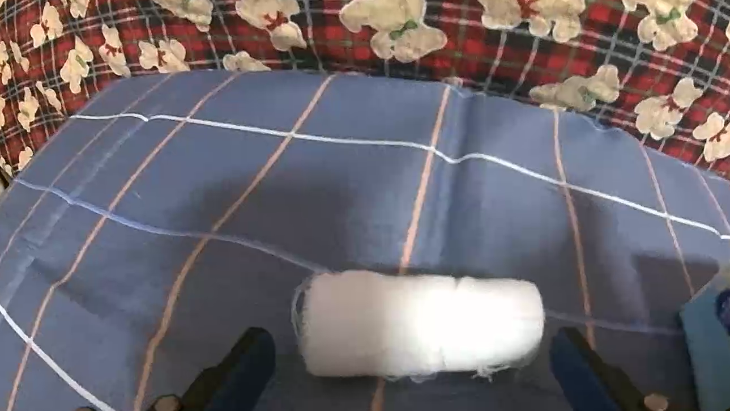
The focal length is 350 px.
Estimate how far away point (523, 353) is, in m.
0.10
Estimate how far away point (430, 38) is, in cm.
22.3
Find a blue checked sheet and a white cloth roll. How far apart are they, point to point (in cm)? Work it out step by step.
Blue checked sheet: pixel (171, 223), depth ≈ 14.8 cm
White cloth roll: pixel (366, 322), depth ≈ 10.2 cm
Gap across the image ≈ 11.5 cm
Depth gap = 14.8 - 10.2 = 4.6 cm
Total distance = √(gap across the image² + depth gap²) = √(11.5² + 4.6²) = 12.4 cm
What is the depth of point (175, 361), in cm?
10.3
